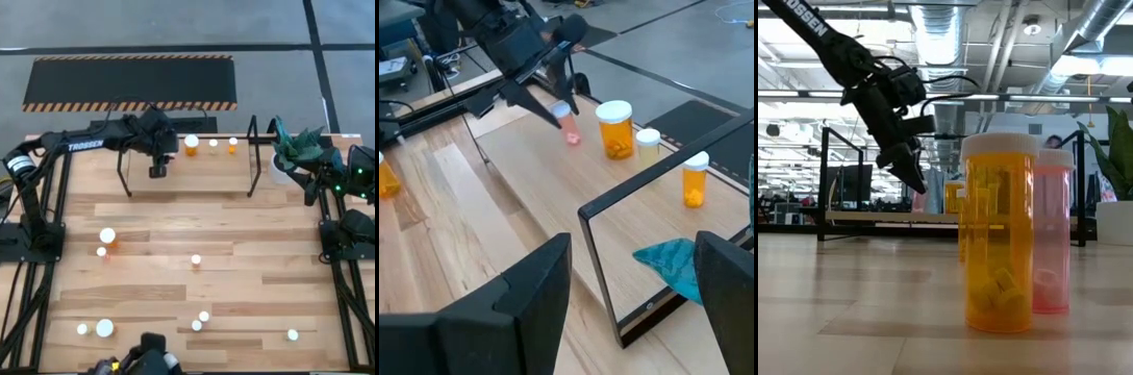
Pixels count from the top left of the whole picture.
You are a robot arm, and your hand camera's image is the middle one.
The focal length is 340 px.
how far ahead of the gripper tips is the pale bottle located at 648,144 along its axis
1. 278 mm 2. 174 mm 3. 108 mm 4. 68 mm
1. 278 mm
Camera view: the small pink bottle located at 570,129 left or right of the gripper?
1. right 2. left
2. left
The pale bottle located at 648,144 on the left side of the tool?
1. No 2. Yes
1. No
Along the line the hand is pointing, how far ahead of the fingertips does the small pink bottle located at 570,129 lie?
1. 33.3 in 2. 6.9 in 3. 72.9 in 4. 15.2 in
4. 15.2 in
